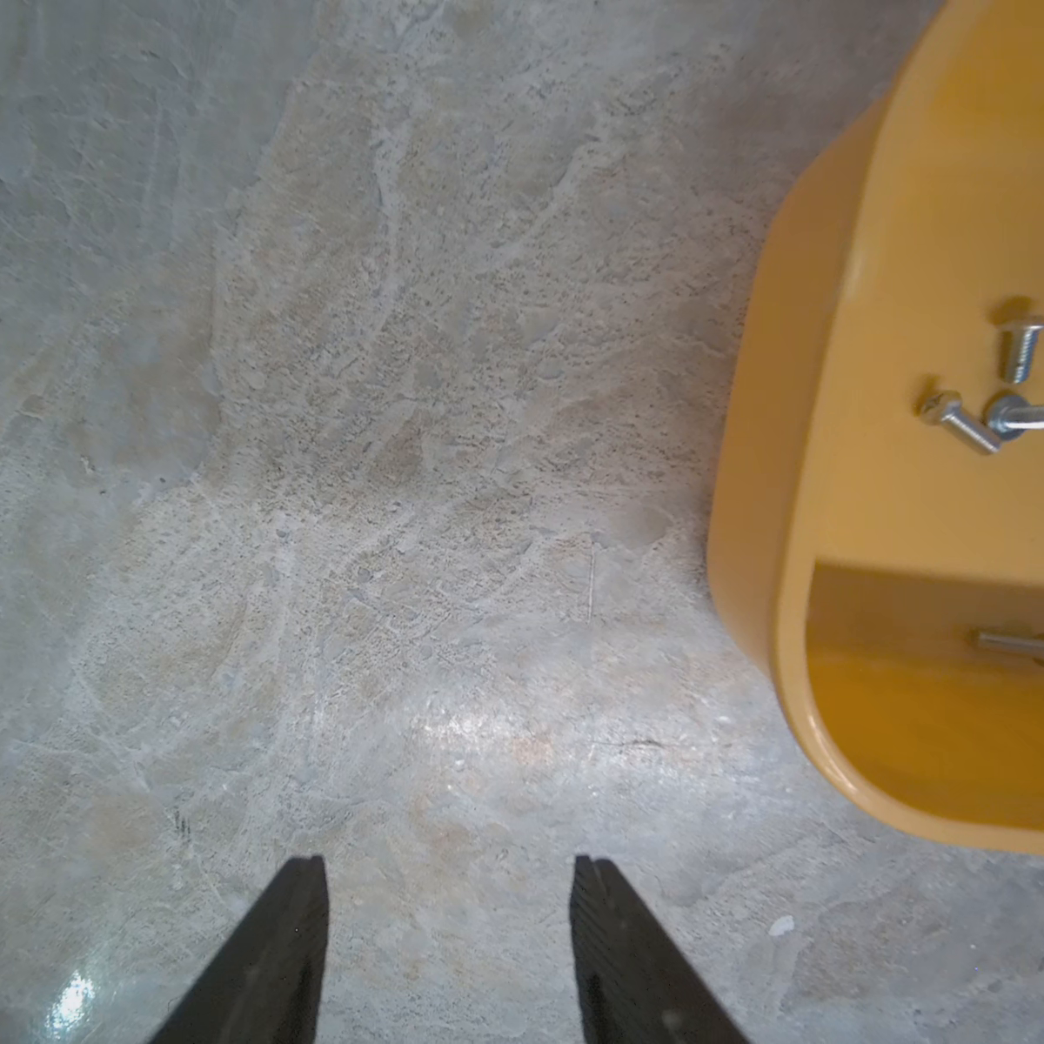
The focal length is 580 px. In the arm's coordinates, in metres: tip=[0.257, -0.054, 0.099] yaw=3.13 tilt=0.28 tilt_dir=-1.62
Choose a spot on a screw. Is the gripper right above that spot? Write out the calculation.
Screw: at (941, 411)
Going straight down, the gripper lands at: (450, 662)
Gap right in the picture: about 0.133 m
Gap up in the picture: about 0.072 m
Picture right, in the arm's axes = (cos(yaw), sin(yaw)) = (cos(3.13), sin(3.13)) = (-1.000, 0.012)
Picture up, in the arm's axes = (-sin(yaw), cos(yaw)) = (-0.012, -1.000)
Move = gap right * picture right + gap up * picture up = 0.133 * (-1.000, 0.012) + 0.072 * (-0.012, -1.000) = (-0.134, -0.070) m
Goal = tip + move = (0.257, -0.054) + (-0.134, -0.070) = (0.123, -0.124) m
Distance to move = sqrt((-0.134)^2 + (-0.070)^2) = 0.151 m
Lined up (within 0.02 m)? 0.151 >= 0.02, so no
